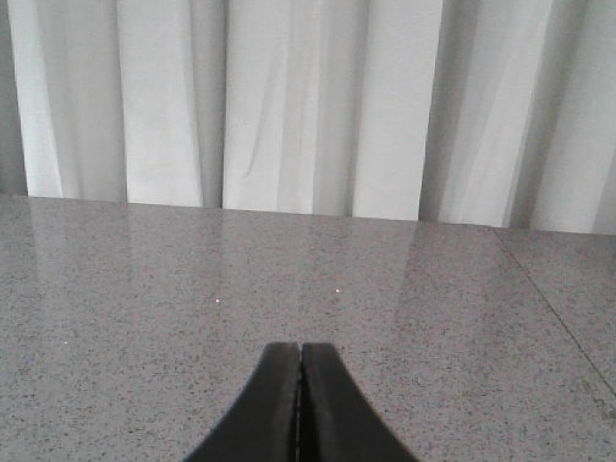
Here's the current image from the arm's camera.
camera to the surface at <47, 375> longer than camera to the surface at <325, 237>? Answer in JSON.
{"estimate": false}
Find the real distance, not the image one, between the surface at <284, 267> and the surface at <334, 289>. Report lengths in inches. Answer in JSON.
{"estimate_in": 2.8}
Determine whether the surface at <334, 289> is positioned farther from the camera than the surface at <117, 357>. Answer in JSON.
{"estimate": true}
What distance separates the surface at <224, 117> from the camera (inches)? Answer in JSON.
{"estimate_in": 31.8}
